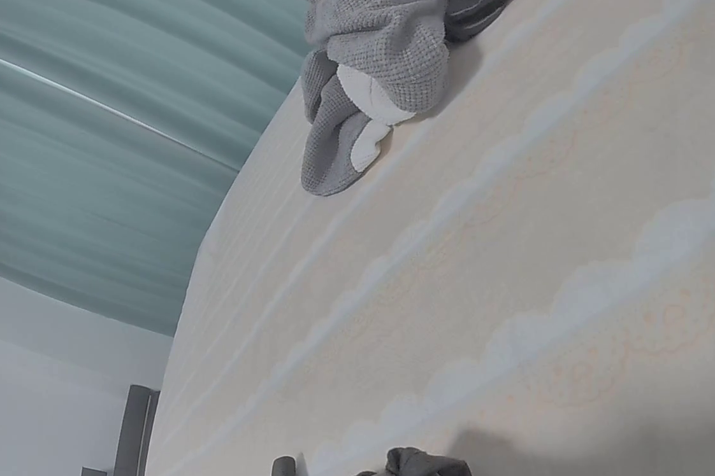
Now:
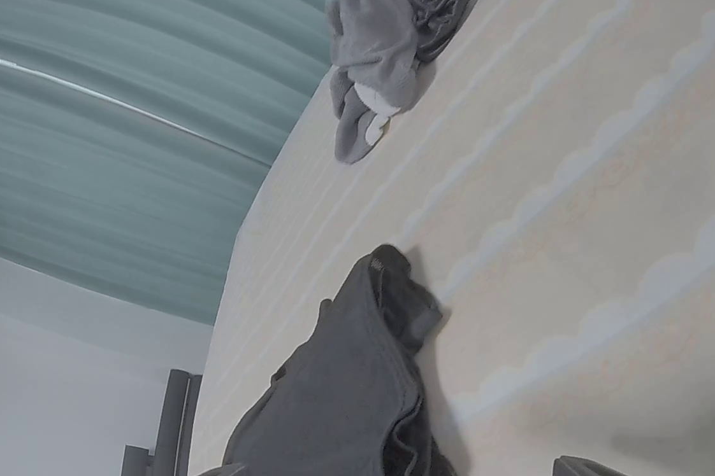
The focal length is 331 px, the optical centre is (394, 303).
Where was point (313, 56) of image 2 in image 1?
[297, 53]
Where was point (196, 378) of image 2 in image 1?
[155, 394]
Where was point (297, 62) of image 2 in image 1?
[280, 58]
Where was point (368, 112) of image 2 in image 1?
[357, 116]
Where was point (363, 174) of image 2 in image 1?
[344, 222]
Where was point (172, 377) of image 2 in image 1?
[132, 393]
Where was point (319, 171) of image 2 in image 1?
[284, 195]
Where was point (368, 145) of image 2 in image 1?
[353, 171]
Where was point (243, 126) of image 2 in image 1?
[213, 126]
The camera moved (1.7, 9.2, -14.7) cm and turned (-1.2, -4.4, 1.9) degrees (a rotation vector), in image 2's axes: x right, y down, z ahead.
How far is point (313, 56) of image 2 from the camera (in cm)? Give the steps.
Same point in image 1: (297, 53)
Lens distortion: too large to triangulate
Estimated depth ≈ 123.6 cm
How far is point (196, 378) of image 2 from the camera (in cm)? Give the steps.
Same point in image 1: (155, 394)
Lens distortion: too large to triangulate
Estimated depth ≈ 236.6 cm
